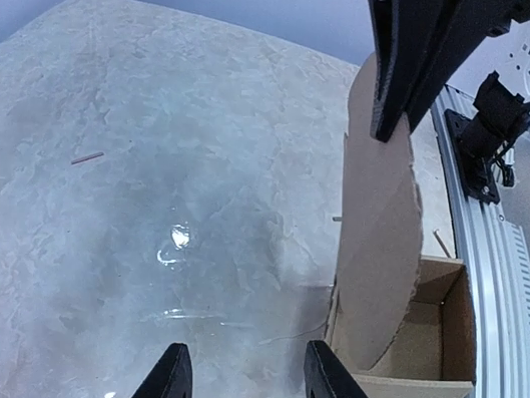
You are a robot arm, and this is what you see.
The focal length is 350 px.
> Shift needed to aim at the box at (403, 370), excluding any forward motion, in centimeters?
right by 13.0, then down by 15.8
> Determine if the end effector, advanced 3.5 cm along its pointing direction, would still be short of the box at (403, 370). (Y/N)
Y
